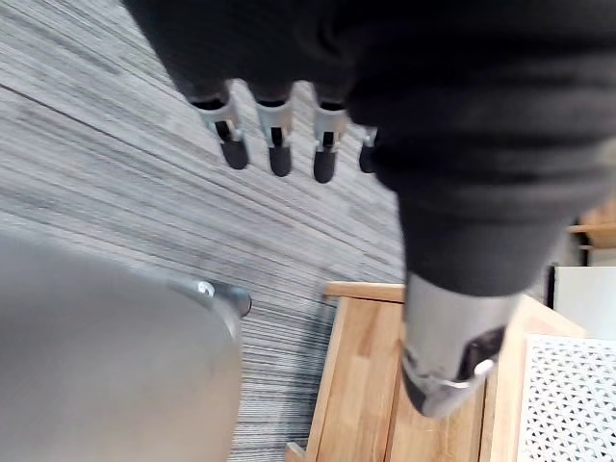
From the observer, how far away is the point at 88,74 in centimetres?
51.2

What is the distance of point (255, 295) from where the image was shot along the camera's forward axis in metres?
0.64

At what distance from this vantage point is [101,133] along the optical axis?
1.701 feet

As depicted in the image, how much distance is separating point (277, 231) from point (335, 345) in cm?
28.1

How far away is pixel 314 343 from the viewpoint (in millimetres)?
715

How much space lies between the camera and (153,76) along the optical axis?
0.56 meters

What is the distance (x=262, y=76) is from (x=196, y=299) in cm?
11.1

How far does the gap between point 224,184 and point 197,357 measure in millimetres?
532

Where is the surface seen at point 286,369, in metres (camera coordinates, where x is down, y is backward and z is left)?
(0.298, -0.678, 0.068)

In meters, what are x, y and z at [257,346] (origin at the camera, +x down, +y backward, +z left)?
(0.235, -0.644, 0.128)

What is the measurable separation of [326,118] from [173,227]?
49.6cm

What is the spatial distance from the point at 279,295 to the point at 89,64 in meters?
0.56

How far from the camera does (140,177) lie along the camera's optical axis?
0.54 meters

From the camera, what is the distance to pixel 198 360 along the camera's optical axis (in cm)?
13.2

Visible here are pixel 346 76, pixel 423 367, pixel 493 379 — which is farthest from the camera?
pixel 493 379

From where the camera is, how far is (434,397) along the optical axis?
0.09 meters

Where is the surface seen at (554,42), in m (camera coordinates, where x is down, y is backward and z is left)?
(-0.028, -0.041, -0.034)

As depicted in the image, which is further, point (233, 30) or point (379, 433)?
point (379, 433)

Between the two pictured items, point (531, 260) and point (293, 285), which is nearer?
point (531, 260)

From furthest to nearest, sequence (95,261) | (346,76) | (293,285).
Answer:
1. (293,285)
2. (95,261)
3. (346,76)

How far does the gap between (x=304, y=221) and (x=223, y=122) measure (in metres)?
0.56

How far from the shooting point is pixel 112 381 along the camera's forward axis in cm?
10.9

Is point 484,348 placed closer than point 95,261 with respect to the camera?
Yes
